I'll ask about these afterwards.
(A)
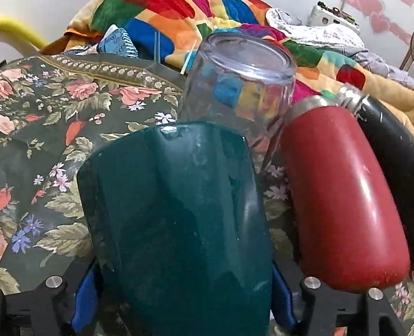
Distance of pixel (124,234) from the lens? ~63 mm
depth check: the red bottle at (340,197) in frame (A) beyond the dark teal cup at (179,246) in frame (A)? yes
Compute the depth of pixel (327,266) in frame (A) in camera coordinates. ~87 mm
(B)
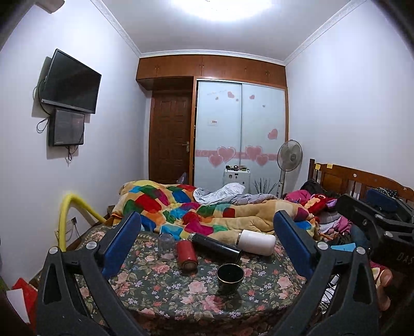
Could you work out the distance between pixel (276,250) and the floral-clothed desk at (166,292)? ~453 mm
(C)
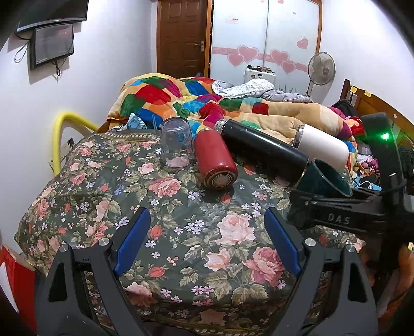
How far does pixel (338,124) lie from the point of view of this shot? ~557 mm
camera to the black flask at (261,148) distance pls ~283 mm
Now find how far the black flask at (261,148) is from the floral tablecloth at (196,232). ~186 mm
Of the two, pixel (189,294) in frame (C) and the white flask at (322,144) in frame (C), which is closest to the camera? pixel (189,294) in frame (C)
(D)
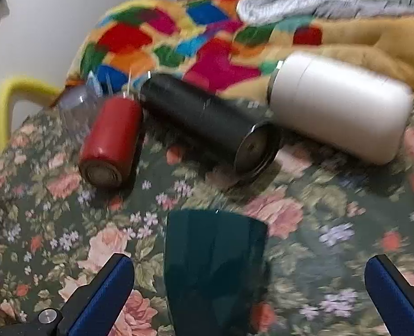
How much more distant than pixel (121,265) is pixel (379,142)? ~98 mm
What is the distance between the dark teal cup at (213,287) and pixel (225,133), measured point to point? ~134 mm
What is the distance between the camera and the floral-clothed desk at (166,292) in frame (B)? ~333 mm
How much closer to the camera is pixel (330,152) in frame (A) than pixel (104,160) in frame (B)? 1509 mm
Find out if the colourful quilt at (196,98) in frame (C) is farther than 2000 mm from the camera no
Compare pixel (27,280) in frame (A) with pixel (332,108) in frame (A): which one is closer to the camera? pixel (27,280) in frame (A)
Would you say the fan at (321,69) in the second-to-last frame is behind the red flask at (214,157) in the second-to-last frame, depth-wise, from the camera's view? yes
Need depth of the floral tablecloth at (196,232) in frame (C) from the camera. ~214 mm
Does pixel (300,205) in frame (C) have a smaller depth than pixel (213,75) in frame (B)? yes
